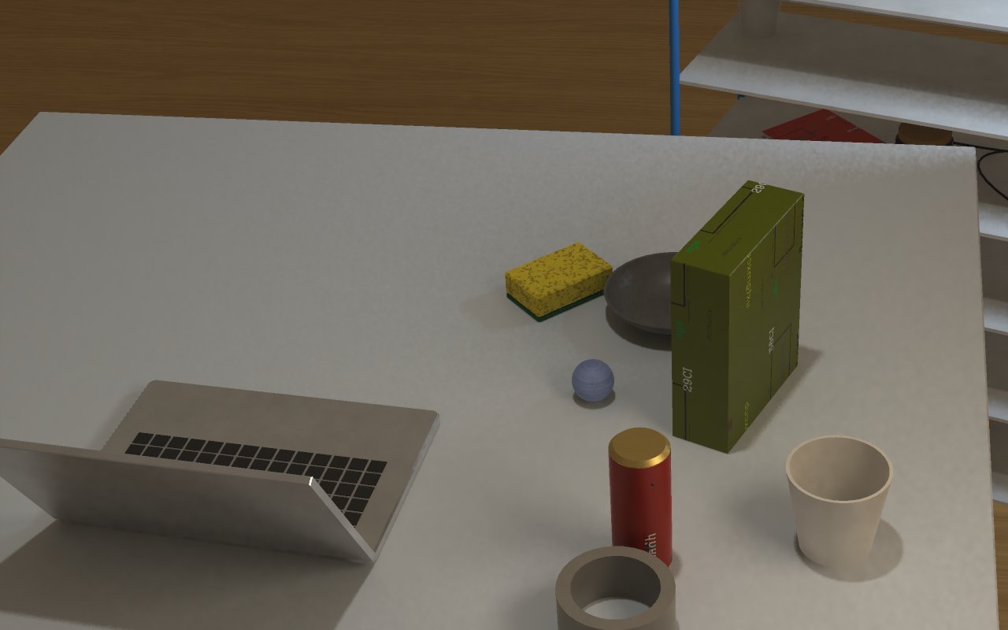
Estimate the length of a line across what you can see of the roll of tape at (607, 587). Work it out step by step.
Actual size ≈ 10.0 cm
Edge pixels: (555, 587), (675, 587)
Size in the image = 675 - 555 = 120 px
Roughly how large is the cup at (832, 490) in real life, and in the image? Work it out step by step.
Actual size ≈ 11.4 cm
Edge pixels: (812, 560), (849, 436)
Size in the image = √((849 - 812)² + (560 - 436)²) = 129 px
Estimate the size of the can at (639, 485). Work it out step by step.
Actual size ≈ 10.8 cm
Edge pixels: (638, 427), (641, 549)
Size in the image = √((641 - 638)² + (549 - 427)²) = 122 px
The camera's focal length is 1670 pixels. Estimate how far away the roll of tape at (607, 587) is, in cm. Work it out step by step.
Depth = focal length × actual size / size in the image = 1670 × 10.0 / 120 = 139.2 cm
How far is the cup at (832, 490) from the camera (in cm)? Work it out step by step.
Depth = focal length × actual size / size in the image = 1670 × 11.4 / 129 = 147.6 cm
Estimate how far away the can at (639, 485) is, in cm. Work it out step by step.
Depth = focal length × actual size / size in the image = 1670 × 10.8 / 122 = 147.8 cm
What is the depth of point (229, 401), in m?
1.711
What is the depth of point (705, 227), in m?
1.560
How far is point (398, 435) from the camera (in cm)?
164.6
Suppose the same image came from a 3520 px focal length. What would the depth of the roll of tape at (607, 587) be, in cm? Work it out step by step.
Depth = focal length × actual size / size in the image = 3520 × 10.0 / 120 = 293.3 cm
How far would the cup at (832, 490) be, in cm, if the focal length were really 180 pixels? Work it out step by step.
Depth = focal length × actual size / size in the image = 180 × 11.4 / 129 = 15.9 cm
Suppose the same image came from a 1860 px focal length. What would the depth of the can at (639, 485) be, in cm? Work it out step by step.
Depth = focal length × actual size / size in the image = 1860 × 10.8 / 122 = 164.7 cm
